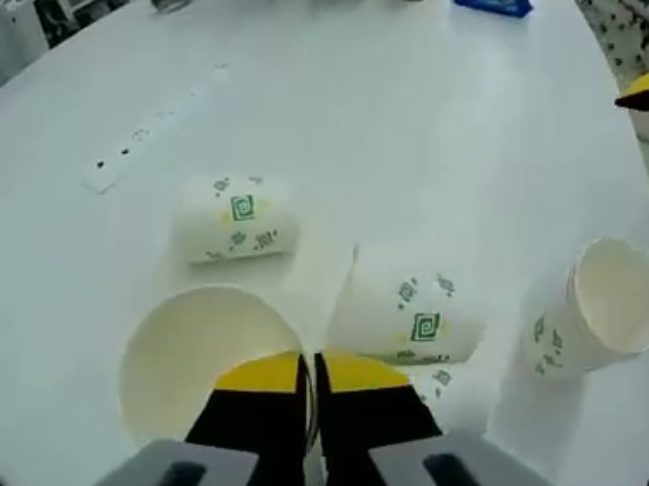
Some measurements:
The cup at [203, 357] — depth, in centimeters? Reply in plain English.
About 13.3 cm.
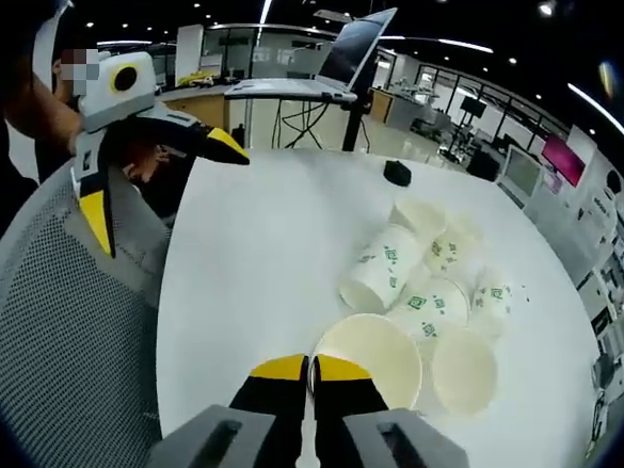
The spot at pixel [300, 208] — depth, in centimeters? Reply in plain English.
About 34.3 cm.
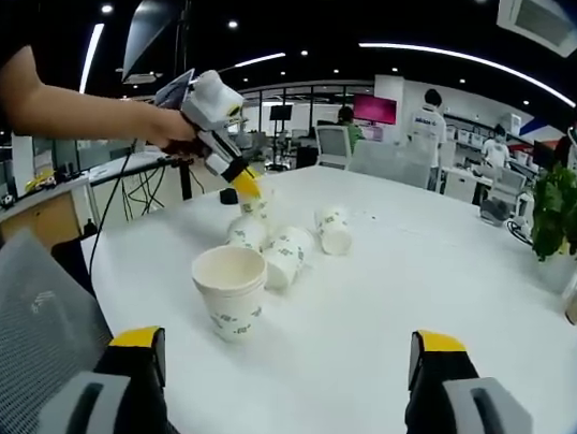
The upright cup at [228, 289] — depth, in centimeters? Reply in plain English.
About 19.0 cm.
